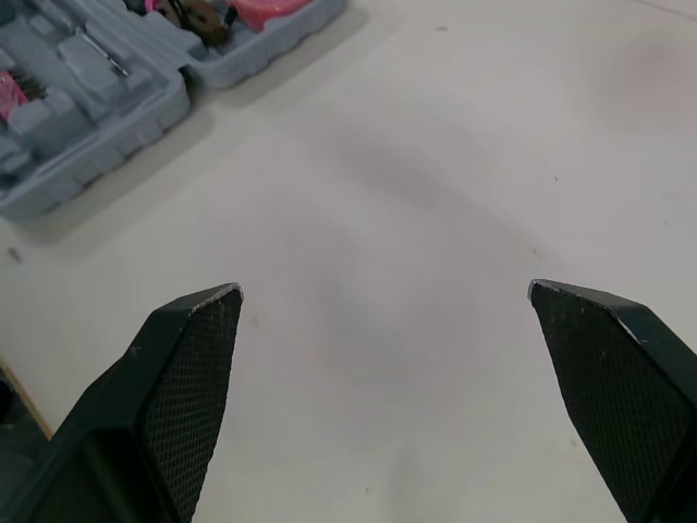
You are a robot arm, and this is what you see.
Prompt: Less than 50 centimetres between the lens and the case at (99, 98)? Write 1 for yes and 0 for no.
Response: 1

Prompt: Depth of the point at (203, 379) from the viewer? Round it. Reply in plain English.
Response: From where the picture was taken, the point at (203, 379) is about 7 centimetres away.

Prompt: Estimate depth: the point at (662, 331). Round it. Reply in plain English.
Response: Looking through the camera, the point at (662, 331) is about 7 centimetres away.

